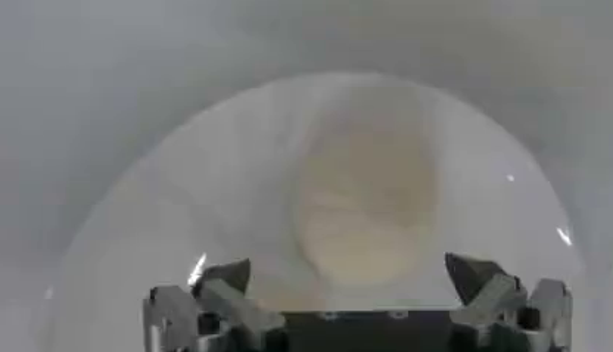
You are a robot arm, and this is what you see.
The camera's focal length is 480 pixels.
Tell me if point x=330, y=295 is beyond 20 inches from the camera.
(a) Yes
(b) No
(b)

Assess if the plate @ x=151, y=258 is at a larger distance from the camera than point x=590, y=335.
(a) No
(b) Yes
(a)

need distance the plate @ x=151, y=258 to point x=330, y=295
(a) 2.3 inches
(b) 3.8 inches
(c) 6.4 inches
(b)

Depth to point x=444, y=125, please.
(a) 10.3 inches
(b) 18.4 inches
(a)

